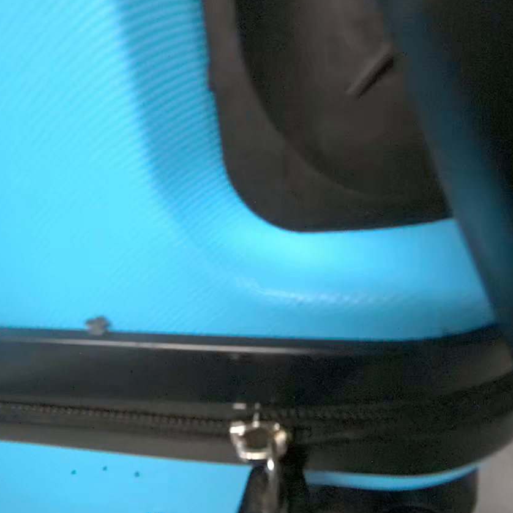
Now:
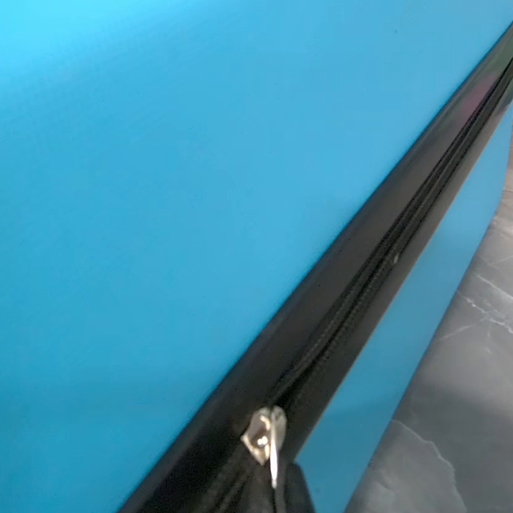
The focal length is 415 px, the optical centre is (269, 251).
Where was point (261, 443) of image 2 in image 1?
moved
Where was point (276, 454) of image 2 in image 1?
moved
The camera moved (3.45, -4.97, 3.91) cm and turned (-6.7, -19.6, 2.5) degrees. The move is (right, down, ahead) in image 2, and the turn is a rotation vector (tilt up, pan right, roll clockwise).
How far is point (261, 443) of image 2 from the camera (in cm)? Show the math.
In image 1: it moved, so can't triangulate
Depth by eye ≈ 9.3 cm
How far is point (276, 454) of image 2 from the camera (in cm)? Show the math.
In image 1: it moved, so can't triangulate
Depth by eye ≈ 9.1 cm
